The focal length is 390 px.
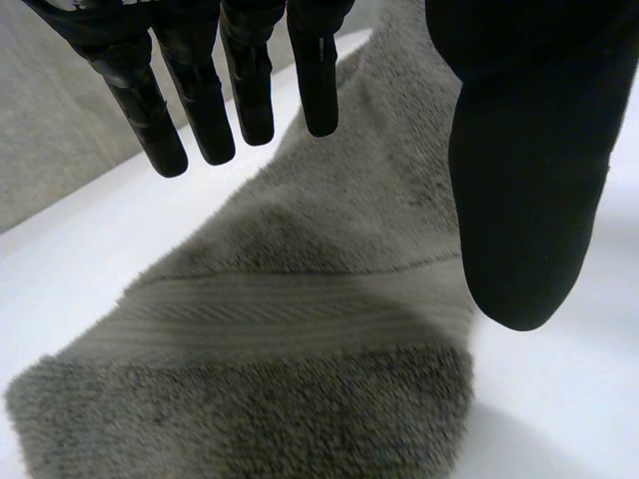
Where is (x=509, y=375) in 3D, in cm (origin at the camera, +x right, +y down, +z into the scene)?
(10.5, 7.4, 21.6)

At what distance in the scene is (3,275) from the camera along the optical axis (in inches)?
18.66

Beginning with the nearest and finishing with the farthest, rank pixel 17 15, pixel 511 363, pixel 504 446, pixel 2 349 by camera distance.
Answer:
pixel 504 446
pixel 511 363
pixel 2 349
pixel 17 15

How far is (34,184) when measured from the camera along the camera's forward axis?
0.624 m

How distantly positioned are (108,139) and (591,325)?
73.8cm

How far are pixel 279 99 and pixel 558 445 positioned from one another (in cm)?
64.5

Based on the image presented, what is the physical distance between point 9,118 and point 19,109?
0.065ft

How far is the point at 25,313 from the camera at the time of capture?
398 mm

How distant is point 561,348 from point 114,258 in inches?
16.60

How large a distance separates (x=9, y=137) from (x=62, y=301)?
361 mm

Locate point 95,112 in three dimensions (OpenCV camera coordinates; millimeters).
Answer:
(-384, -223, 663)

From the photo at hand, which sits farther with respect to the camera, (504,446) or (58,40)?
(58,40)

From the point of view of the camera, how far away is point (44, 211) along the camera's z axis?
2.065ft

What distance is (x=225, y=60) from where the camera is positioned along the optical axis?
0.794m

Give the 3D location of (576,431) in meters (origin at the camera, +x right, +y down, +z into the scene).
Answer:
(0.124, 0.092, 0.189)

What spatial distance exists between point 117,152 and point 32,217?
0.173 meters

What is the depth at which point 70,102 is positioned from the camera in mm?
636

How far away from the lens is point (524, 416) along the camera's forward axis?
0.653 ft

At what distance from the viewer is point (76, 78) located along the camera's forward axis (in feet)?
2.084

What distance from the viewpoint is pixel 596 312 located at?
23.5 centimetres

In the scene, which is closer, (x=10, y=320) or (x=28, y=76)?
(x=10, y=320)

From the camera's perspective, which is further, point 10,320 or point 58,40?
point 58,40

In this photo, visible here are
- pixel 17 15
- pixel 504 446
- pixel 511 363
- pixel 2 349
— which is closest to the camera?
pixel 504 446
